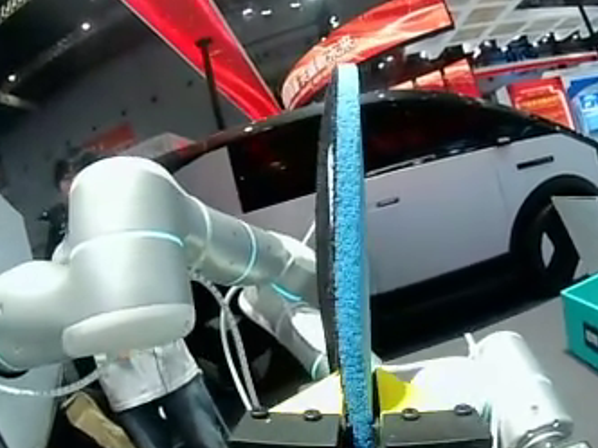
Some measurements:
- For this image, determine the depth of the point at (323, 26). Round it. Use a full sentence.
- The z-distance from the camera to the point at (323, 26) is 22 ft.
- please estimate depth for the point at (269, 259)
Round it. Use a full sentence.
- In this image, the depth of the point at (269, 259) is roughly 2 ft.
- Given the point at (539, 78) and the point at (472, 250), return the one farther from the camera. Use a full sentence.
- Of the point at (539, 78) and the point at (472, 250), the one sitting further away is the point at (539, 78).
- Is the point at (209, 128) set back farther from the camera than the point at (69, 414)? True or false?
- true
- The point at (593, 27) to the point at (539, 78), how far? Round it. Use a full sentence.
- A straight line from the point at (593, 27) to the point at (539, 78) would be 7 ft long.
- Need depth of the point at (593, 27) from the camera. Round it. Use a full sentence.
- The camera is separated from the point at (593, 27) by 19 ft.
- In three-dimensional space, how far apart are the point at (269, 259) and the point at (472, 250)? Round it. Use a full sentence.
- Between the point at (269, 259) and the point at (472, 250), the distance is 8 ft.
